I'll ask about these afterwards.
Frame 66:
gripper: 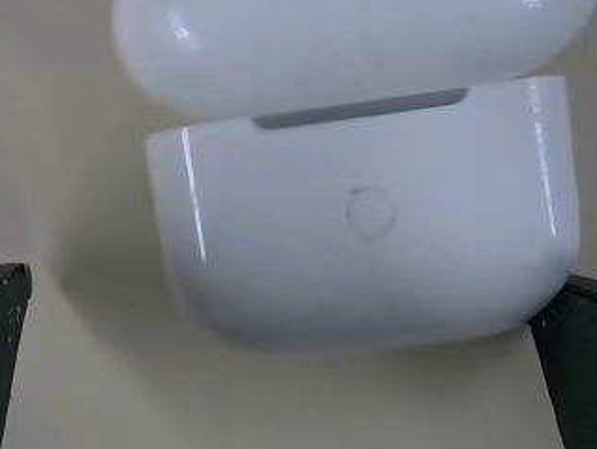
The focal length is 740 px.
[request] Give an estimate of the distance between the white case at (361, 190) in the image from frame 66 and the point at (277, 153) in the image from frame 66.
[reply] 10 millimeters
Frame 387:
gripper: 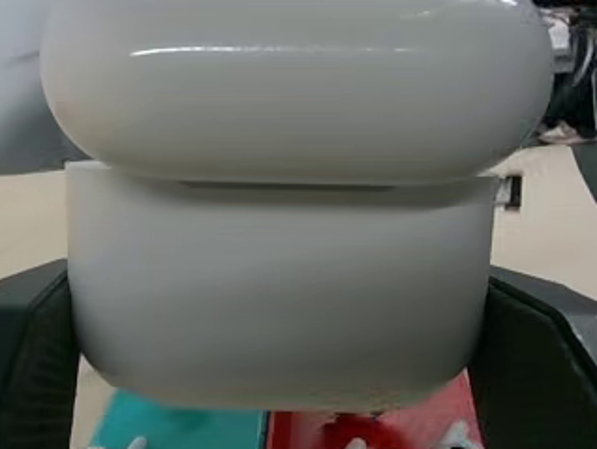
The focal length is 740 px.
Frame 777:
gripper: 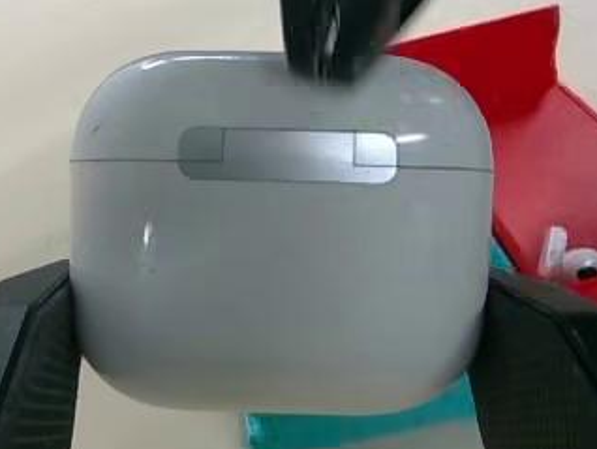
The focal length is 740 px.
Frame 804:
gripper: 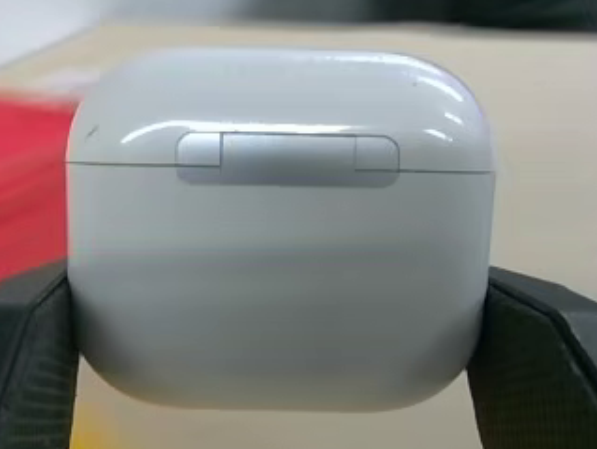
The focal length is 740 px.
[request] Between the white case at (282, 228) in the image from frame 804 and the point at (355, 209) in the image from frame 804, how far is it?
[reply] 9 millimeters
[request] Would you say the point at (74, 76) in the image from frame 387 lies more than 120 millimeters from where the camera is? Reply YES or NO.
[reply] NO
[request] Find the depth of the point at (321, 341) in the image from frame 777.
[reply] 88 millimeters
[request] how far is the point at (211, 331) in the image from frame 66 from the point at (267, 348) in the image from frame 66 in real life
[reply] 7 millimeters
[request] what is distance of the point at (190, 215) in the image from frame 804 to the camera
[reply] 86 millimeters
